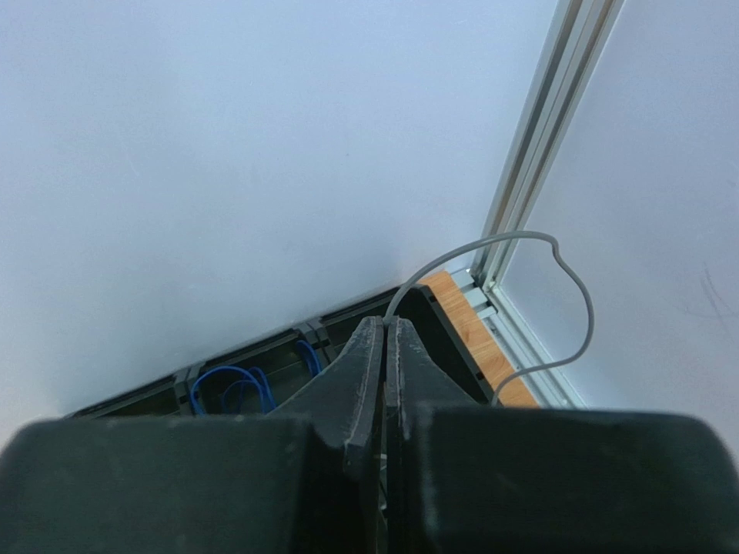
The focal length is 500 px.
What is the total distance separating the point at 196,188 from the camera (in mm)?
331

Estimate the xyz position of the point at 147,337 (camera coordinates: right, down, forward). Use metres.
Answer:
(-0.192, 0.052, 0.434)

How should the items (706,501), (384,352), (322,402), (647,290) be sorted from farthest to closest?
1. (647,290)
2. (384,352)
3. (322,402)
4. (706,501)

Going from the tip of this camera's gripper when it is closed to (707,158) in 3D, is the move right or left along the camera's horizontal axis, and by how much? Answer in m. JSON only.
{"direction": "right", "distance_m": 0.220}

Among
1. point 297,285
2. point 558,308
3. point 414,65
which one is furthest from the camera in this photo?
point 558,308

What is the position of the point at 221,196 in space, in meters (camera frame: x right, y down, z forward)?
(-0.103, -0.056, 0.348)

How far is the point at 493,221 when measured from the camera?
542mm

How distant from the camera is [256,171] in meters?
0.345

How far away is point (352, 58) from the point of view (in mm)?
307

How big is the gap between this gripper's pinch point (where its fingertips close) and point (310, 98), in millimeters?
217

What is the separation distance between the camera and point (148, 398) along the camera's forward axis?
469 millimetres

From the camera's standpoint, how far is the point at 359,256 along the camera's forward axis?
48.9 centimetres

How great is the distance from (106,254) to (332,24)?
0.696 ft

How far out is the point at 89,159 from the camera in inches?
11.07

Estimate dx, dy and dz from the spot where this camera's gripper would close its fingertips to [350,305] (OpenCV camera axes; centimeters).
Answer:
(-2.4, 1.5, 40.8)

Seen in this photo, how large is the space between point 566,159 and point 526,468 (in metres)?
0.457

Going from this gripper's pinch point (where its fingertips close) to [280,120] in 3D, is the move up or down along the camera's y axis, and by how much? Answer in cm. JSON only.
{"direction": "up", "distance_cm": 11.7}

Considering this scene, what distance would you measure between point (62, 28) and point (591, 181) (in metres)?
0.385

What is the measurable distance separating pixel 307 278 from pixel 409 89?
0.205m

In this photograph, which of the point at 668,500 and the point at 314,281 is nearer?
the point at 668,500

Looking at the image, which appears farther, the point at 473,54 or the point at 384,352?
the point at 473,54

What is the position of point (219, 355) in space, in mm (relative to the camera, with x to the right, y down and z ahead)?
(-152, 80, 510)

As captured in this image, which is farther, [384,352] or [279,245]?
[279,245]

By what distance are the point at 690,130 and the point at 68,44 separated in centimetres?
36.6

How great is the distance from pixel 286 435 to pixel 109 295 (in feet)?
1.263

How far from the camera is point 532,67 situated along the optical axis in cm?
38.9

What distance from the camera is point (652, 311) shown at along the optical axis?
0.411 metres
